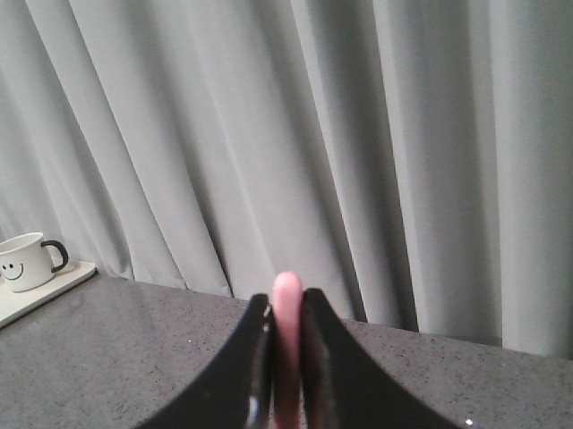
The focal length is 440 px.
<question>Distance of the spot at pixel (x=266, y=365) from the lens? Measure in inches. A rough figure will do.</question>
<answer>~3 in</answer>
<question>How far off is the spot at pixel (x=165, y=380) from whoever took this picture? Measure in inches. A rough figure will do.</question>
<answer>~20 in</answer>
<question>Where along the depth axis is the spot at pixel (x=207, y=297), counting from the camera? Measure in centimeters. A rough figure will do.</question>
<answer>~67 cm</answer>
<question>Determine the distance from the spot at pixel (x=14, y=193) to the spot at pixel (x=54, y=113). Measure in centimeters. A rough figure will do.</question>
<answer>~29 cm</answer>
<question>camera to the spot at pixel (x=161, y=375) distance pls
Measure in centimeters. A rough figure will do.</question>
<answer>~51 cm</answer>
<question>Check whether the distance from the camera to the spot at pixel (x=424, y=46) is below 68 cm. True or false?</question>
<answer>True</answer>
